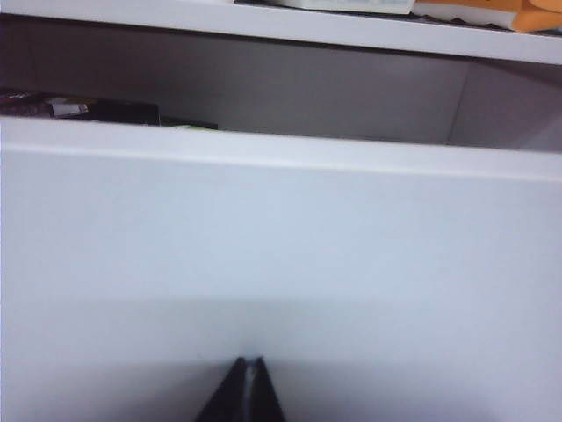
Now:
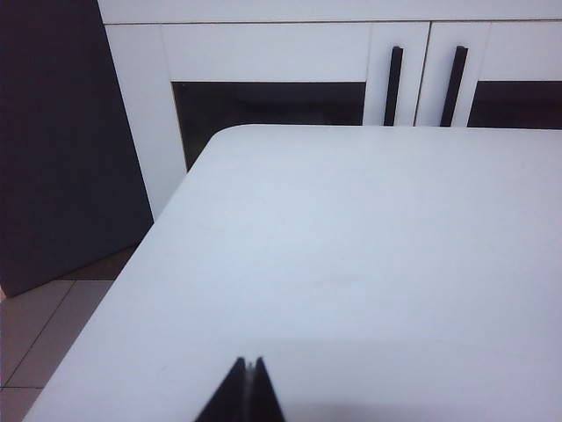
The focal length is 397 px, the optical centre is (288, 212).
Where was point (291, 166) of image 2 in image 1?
out of view
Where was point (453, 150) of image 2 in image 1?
out of view
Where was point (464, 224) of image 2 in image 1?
out of view
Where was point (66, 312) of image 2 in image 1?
out of view
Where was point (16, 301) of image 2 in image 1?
out of view
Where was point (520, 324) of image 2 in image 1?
out of view
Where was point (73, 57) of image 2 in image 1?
out of view
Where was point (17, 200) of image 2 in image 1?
out of view
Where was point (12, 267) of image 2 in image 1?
out of view
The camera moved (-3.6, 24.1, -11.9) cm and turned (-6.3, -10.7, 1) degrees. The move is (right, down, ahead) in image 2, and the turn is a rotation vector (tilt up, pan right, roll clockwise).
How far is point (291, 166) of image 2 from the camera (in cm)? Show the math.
In image 1: out of view, so can't triangulate
Depth ≈ 41.6 cm
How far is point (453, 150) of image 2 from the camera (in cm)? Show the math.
In image 1: out of view, so can't triangulate
Depth ≈ 43.8 cm
